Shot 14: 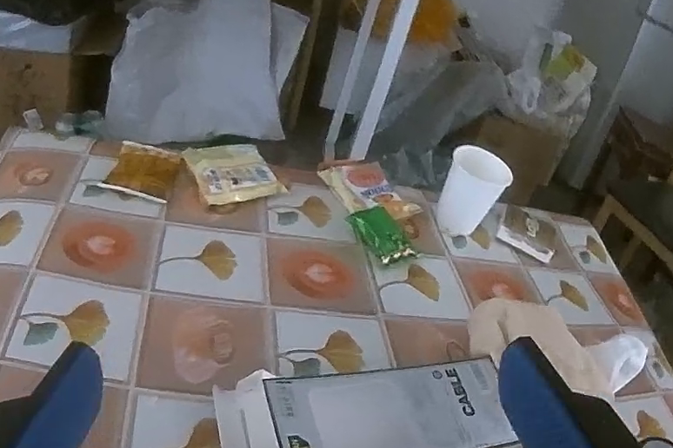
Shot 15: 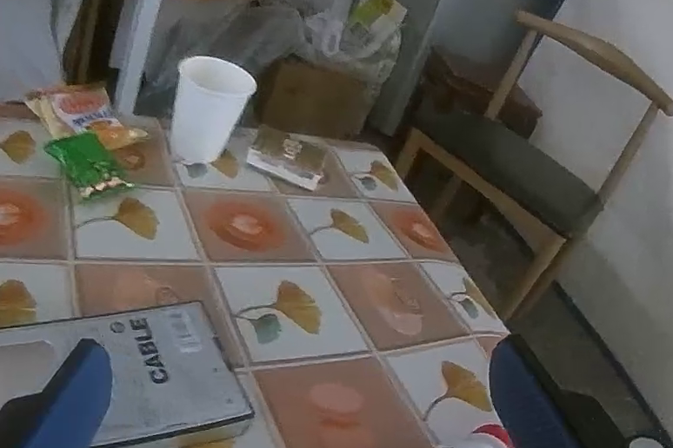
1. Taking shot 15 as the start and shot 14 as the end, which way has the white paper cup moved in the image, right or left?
right
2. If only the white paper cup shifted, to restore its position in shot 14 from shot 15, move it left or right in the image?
right
